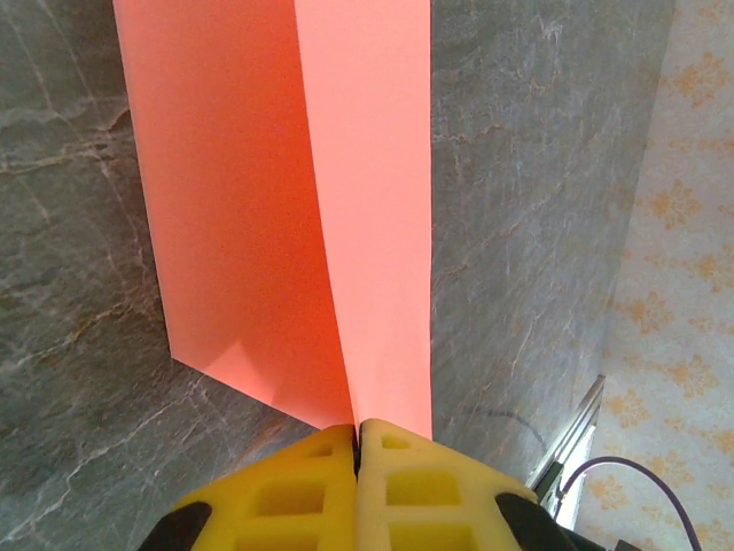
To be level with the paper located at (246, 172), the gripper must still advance 9 millimeters.
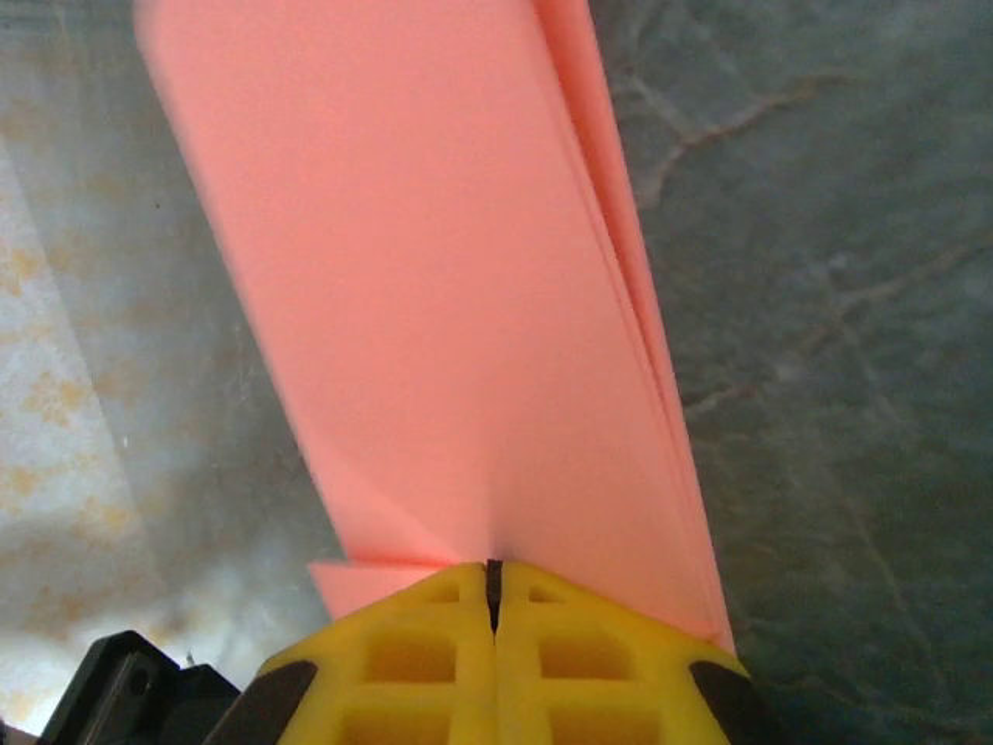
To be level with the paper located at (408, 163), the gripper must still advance 13 millimeters.
